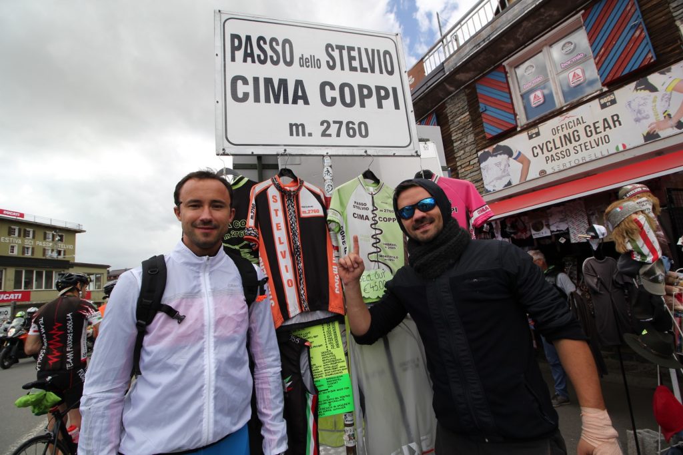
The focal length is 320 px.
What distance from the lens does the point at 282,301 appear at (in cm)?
182

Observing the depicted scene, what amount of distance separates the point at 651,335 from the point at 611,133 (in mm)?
4597

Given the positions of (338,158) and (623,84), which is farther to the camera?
(623,84)

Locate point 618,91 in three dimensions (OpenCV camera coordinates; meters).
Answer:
(5.04, -2.47, 5.76)

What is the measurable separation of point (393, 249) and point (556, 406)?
4616 millimetres

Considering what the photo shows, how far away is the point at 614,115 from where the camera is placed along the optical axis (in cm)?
580

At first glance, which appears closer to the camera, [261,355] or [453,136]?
[261,355]

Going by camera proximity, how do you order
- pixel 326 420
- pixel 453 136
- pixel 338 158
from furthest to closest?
1. pixel 453 136
2. pixel 338 158
3. pixel 326 420

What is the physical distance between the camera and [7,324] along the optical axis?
15.2 metres

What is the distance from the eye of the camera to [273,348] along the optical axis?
5.25ft

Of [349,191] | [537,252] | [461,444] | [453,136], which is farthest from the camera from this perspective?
[453,136]

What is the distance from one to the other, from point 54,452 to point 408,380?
13.6 ft

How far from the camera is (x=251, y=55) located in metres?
2.12

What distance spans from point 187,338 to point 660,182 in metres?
7.13

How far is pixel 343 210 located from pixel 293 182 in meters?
0.39

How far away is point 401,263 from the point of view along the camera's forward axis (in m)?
2.25

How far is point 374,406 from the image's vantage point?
1.90 metres

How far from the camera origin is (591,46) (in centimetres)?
617

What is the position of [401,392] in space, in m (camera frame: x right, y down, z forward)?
(0.37, 1.03, 1.97)

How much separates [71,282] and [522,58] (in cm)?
987

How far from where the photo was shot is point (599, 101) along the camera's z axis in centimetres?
601

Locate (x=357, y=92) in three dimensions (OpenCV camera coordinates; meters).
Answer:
(0.12, -0.98, 2.30)

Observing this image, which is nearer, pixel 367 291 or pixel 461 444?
pixel 461 444
